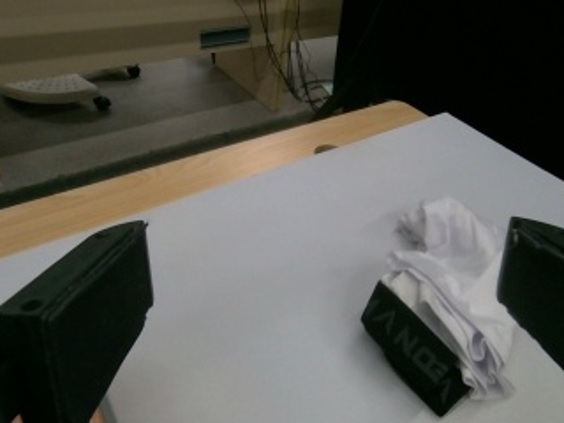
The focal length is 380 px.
How far from the camera would you say pixel x=529, y=187 is? Answer in a sentence.
The depth at pixel x=529, y=187 is 536 millimetres.
How far from the camera would you say pixel x=46, y=81 is? Answer in a sentence.
The depth at pixel x=46, y=81 is 1617 millimetres.
How far from the camera would you say pixel x=464, y=355 is? Answer in a sentence.
The depth at pixel x=464, y=355 is 279 millimetres.
How far from the camera would you say pixel x=94, y=104 is? Answer in a sentence.
The depth at pixel x=94, y=104 is 1731 millimetres.
